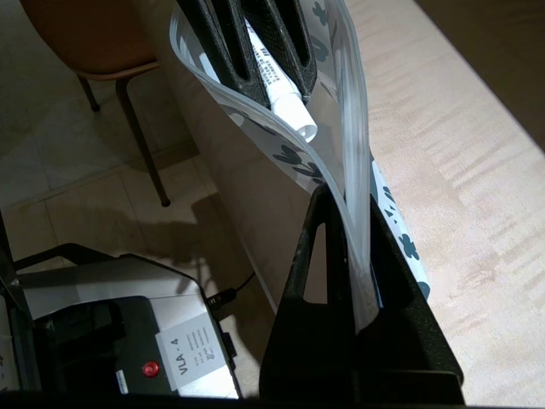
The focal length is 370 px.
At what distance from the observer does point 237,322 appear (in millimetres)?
949

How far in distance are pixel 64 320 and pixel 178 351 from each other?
234 mm

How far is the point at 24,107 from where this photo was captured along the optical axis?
4.095 feet

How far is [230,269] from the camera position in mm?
1013

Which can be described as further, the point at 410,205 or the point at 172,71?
the point at 172,71

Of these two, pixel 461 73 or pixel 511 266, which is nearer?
pixel 511 266

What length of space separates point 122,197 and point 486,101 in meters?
1.03

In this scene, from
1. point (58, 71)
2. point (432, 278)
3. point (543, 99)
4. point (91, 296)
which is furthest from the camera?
point (58, 71)

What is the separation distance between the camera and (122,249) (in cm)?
104.3

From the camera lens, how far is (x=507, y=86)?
266 millimetres

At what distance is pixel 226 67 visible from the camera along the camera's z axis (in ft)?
0.34

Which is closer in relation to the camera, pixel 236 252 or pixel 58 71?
pixel 236 252

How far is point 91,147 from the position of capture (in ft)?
3.87

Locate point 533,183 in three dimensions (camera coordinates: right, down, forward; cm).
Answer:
(17.9, -1.5, 23.1)

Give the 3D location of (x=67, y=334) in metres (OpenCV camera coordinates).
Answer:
(-0.386, 0.248, 0.734)

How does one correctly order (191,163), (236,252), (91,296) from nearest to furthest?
(91,296), (236,252), (191,163)

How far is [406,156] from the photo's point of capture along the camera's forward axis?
24.0 centimetres

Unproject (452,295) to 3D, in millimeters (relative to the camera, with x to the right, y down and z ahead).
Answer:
(105, 53, 202)

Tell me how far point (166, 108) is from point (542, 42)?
1.13m

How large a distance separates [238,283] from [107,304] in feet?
1.16

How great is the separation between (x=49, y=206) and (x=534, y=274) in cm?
119.1

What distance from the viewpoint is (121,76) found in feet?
2.22

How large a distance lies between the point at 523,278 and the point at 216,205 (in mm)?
944
